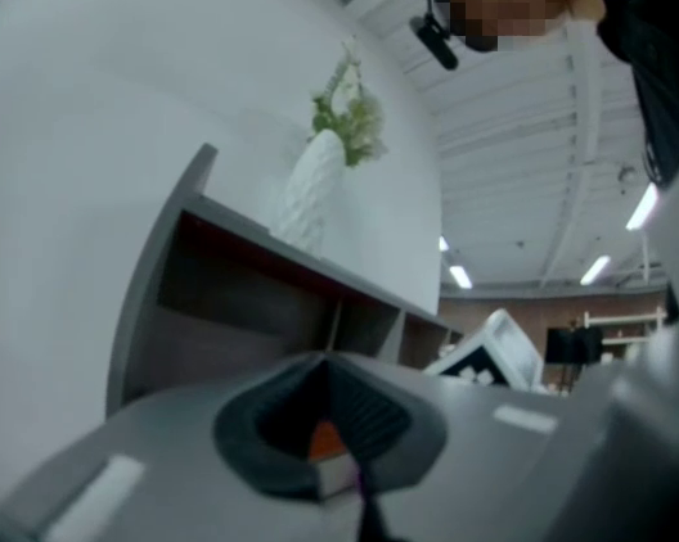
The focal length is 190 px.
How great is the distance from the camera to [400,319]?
0.290m

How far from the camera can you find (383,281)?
1.667 ft

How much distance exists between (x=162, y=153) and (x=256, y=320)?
268 millimetres

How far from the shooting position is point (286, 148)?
0.303 m

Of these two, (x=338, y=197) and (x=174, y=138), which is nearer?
(x=174, y=138)

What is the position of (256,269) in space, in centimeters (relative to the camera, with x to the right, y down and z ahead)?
(-11.7, -0.2, 25.9)

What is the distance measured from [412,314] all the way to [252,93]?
0.496m

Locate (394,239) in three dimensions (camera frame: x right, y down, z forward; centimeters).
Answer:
(16.2, -9.2, 55.9)

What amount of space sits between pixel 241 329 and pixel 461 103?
1.953 meters

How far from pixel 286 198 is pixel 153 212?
0.167 m

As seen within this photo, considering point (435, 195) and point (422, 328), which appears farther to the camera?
point (435, 195)

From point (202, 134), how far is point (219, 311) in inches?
10.12

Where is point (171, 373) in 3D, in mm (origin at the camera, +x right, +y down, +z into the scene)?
(-204, 132, 176)

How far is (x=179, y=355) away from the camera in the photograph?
0.186m

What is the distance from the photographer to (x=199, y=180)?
114mm

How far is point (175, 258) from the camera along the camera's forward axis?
0.613 ft

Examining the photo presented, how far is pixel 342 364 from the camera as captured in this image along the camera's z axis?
0.331ft

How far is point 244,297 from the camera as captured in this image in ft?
0.829

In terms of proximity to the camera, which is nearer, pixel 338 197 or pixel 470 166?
pixel 338 197

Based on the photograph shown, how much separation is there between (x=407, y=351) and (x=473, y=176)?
2.141 metres

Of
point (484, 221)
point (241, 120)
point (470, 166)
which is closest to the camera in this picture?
point (241, 120)

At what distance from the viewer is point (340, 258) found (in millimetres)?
389

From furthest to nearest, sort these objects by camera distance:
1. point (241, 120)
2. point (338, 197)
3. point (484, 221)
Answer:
point (484, 221) > point (338, 197) > point (241, 120)
